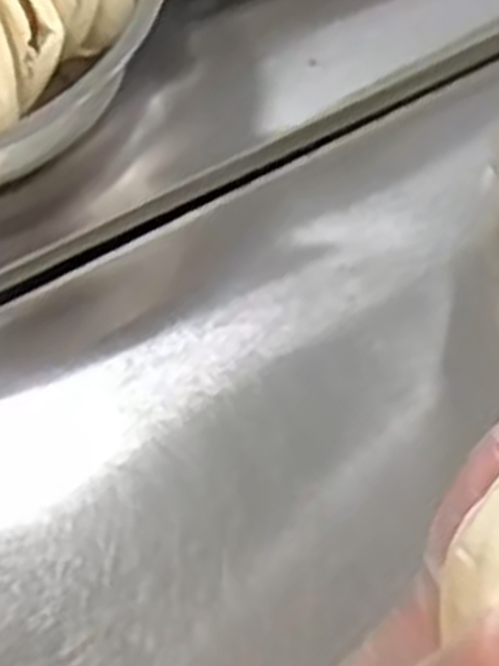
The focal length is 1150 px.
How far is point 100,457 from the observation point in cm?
113.2

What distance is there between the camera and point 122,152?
72.3 centimetres

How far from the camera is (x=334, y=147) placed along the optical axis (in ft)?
2.315

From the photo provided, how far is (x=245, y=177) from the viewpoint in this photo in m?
0.679

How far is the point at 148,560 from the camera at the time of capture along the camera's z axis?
0.560 metres

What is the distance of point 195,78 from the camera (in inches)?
30.43

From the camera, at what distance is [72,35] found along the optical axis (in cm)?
64.1

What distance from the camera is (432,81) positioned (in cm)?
70.1

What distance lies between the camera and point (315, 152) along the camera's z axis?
0.696 m
